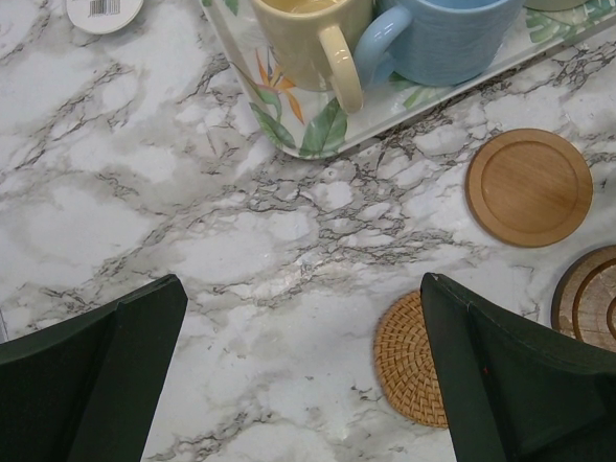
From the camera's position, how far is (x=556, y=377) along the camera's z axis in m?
0.065

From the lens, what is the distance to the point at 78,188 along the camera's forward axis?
347 mm

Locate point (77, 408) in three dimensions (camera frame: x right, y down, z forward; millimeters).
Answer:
(-48, 37, 86)

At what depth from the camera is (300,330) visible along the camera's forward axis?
0.309 m

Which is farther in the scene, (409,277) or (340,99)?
(409,277)

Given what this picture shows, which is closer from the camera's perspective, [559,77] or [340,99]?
[340,99]

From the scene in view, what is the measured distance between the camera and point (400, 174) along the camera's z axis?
0.315 m

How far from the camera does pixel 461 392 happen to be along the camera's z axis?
109 mm

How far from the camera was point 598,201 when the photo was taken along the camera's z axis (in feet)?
0.963

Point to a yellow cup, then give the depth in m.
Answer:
[308,23], 0.239 m

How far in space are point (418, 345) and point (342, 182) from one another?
134mm

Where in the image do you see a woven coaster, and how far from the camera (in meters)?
(407, 361), 0.291 meters

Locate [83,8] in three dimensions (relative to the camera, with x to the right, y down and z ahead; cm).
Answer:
(-18.8, -18.6, 34.7)

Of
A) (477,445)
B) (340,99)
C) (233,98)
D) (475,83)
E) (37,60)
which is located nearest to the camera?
(477,445)

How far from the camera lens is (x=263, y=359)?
1.017 ft

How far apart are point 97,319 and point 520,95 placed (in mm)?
327

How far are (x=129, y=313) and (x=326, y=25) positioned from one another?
0.204m

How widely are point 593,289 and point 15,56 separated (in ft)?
1.670

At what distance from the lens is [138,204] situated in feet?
1.109

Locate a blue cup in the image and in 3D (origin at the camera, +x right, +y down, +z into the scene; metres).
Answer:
(454, 23), at (0.087, -0.124, 0.241)
